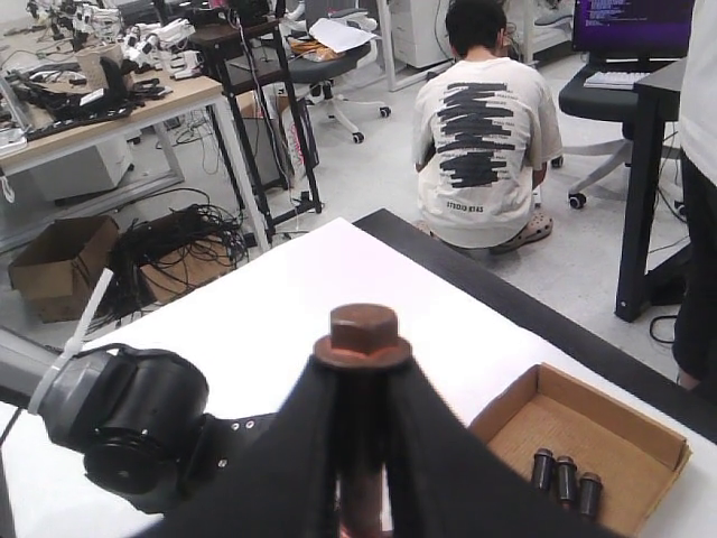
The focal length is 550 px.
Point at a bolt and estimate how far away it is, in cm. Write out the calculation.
Pixel: (363, 333)
Endpoints: (362, 304), (362, 367)
Apparent span = 367 − 304 = 63 px
Physical span ≈ 1.3 cm
Depth = focal length × physical span / apparent span = 550 × 1.3 / 63 = 11.3 cm
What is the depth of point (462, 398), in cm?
62.5
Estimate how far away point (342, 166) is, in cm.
287.8
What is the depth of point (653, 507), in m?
0.463
